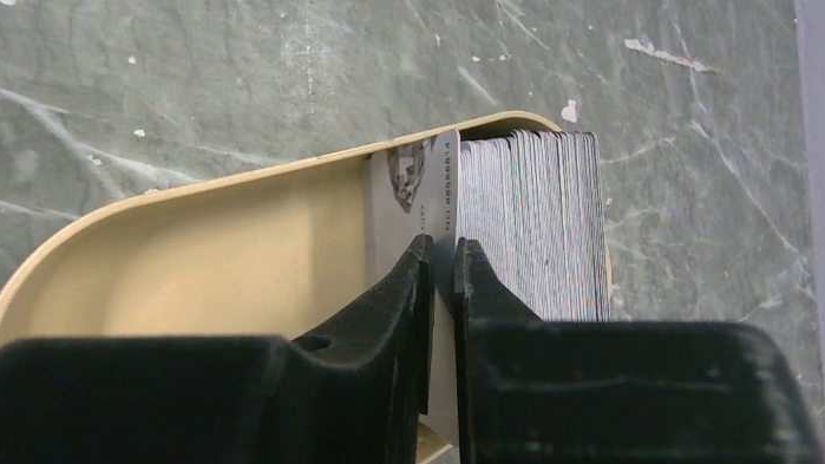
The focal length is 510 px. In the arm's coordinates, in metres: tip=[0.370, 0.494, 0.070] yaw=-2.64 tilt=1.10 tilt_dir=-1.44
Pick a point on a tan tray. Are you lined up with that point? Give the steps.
Tan tray: pixel (221, 256)
Spot straight below the gripper: (375, 249)
Gap right in the image ≈ -0.052 m
Gap up in the image ≈ -0.003 m
Image right, in the arm's axes = (cos(yaw), sin(yaw)) = (cos(-2.64), sin(-2.64)) = (-0.877, -0.481)
Image up, in the arm's axes = (-sin(yaw), cos(yaw)) = (0.481, -0.877)
Move = gap right × image right + gap up × image up = -0.052 × (-0.877, -0.481) + (-0.003) × (0.481, -0.877) = (0.044, 0.028) m
Goal = tip + move = (0.370, 0.494) + (0.044, 0.028) = (0.414, 0.522) m
Distance to move = √(0.044² + 0.028²) = 0.052 m
Lined up (within 0.02 m)? 0.052 ≥ 0.02, so no
